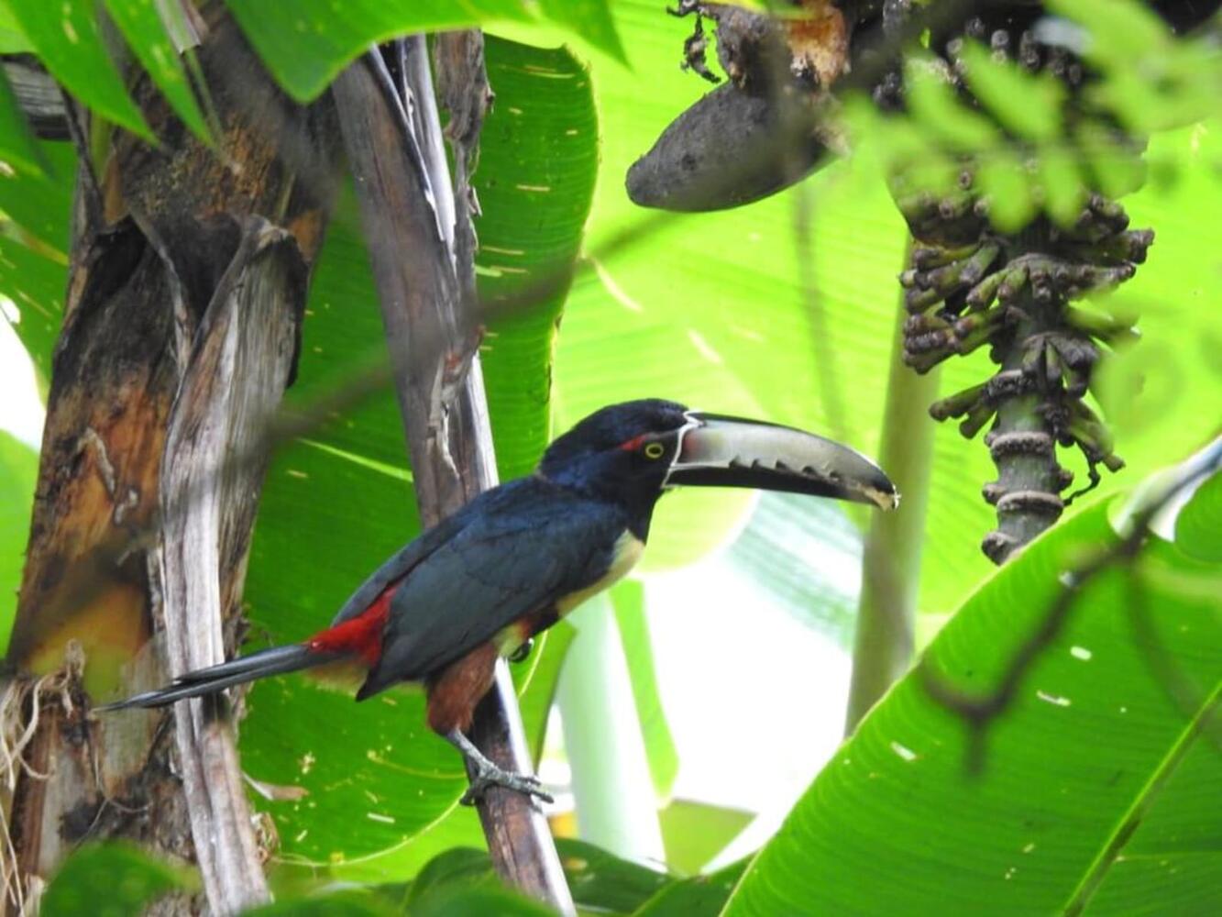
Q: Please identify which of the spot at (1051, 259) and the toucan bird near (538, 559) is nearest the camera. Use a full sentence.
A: Between the spot at (1051, 259) and the toucan bird near (538, 559), the one more in the foreground is the spot at (1051, 259).
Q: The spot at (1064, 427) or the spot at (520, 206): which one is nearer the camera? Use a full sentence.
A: From the camera's viewpoint, the closer of the spot at (1064, 427) and the spot at (520, 206) is the spot at (1064, 427).
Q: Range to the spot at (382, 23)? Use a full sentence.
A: From where the picture was taken, the spot at (382, 23) is about 83.0 cm away.
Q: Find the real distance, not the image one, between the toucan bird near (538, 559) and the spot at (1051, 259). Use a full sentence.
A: The direct distance between the toucan bird near (538, 559) and the spot at (1051, 259) works out to 39.4 cm.
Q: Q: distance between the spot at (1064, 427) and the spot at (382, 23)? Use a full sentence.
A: The spot at (1064, 427) and the spot at (382, 23) are 26.2 cm apart.
